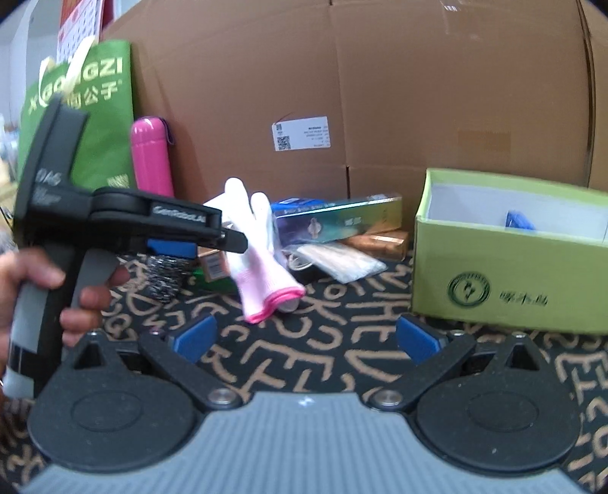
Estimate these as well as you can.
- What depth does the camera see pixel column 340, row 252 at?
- 29.9 cm
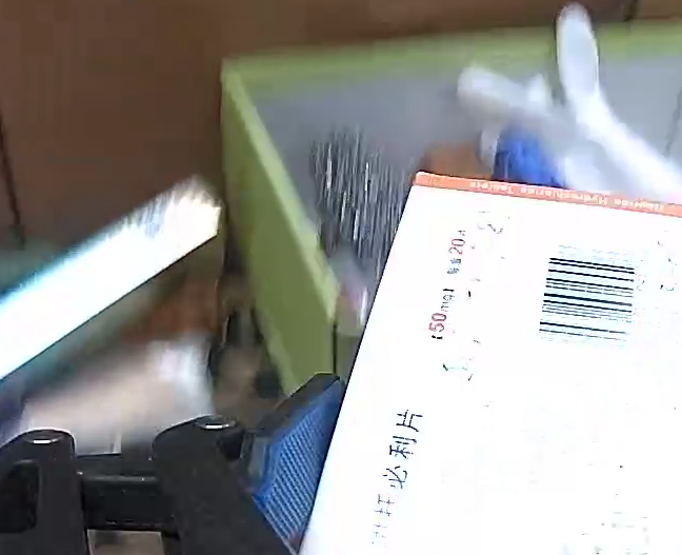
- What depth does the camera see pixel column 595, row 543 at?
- 10.1 cm
